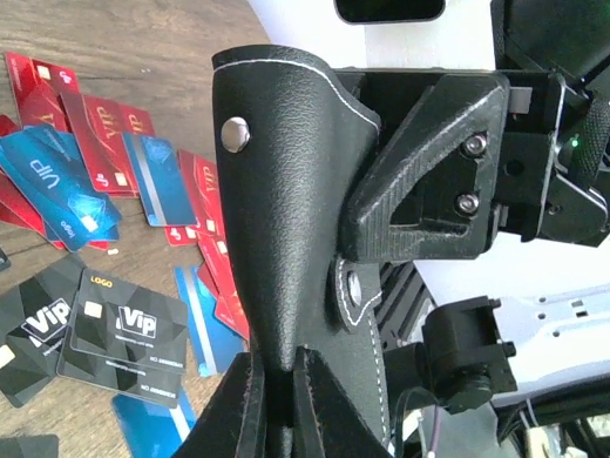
Which way should the wrist shift in the image, right or left, to go from hovering above the black Vip card seen at (x=12, y=336) to hovering above the thin dark card seen at (x=124, y=321)?
A) left
B) right
Answer: B)
Suppose a tracker confused the two and placed the thin dark card seen at (x=124, y=321) at the black Vip card seen at (x=12, y=336)'s location. In the image, is its error toward the right or left?
A) right
B) left
Answer: B)
